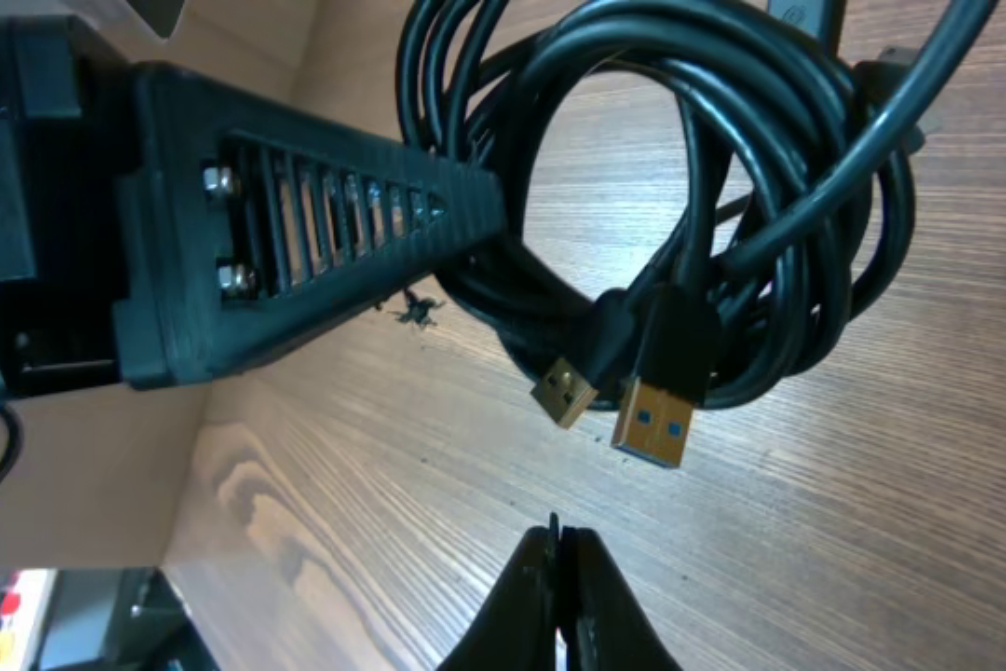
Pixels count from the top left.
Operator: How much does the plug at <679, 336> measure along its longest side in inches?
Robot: 1.3
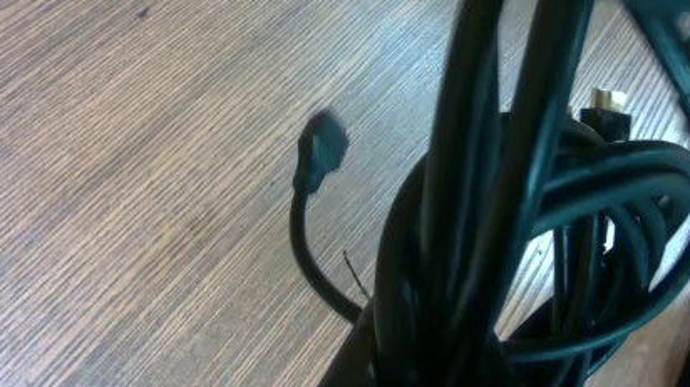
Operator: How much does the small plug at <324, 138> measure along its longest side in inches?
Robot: 1.9
